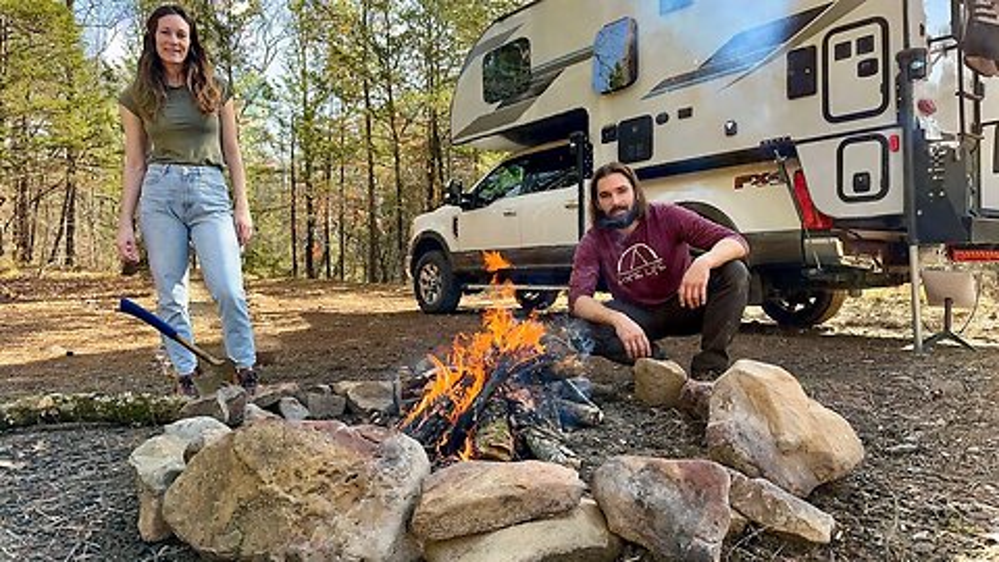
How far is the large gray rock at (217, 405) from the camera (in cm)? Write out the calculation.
Opposite edges: (181, 407), (244, 417)
Real size ≈ 20.0 cm
Size in the image = √((244 − 181)² + (417 − 407)²) = 64 px
Focal length ≈ 770 px
Depth = focal length × real size / size in the image = 770 × 20.0 / 64 = 240.6 cm
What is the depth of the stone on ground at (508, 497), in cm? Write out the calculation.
Opposite edges: (410, 519), (585, 486)
Real size ≈ 37.3 cm
Size in the image = √((585 − 410)² + (519 − 486)²) = 178 px
Depth = focal length × real size / size in the image = 770 × 37.3 / 178 = 161.4 cm
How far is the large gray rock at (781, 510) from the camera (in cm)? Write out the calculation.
Opposite edges: (727, 471), (835, 529)
Real size ≈ 27.0 cm
Size in the image = √((835 − 727)² + (529 − 471)²) = 123 px
Depth = focal length × real size / size in the image = 770 × 27.0 / 123 = 169.0 cm
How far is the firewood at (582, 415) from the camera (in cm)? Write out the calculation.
Opposite edges: (557, 413), (603, 413)
Real size ≈ 14.9 cm
Size in the image = 603 − 557 = 46 px
Depth = focal length × real size / size in the image = 770 × 14.9 / 46 = 249.4 cm
